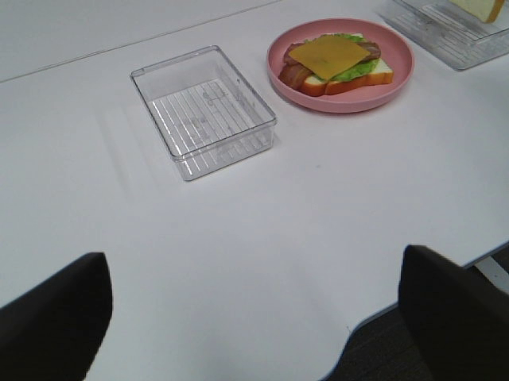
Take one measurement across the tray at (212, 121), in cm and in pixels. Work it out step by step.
Actual size ≈ 13.8 cm
Opposite edges: (159, 130), (250, 85)
Size in the image = √((250 − 159)² + (130 − 85)²) = 102 px
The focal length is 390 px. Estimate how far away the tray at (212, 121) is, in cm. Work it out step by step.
Distance = focal length × actual size / size in the image = 390 × 13.8 / 102 = 52.8 cm
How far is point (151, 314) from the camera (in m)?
0.367
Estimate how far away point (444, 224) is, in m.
0.413
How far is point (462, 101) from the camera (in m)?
0.537
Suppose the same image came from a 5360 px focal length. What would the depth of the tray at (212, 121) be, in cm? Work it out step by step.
Distance = focal length × actual size / size in the image = 5360 × 13.8 / 102 = 725.2 cm
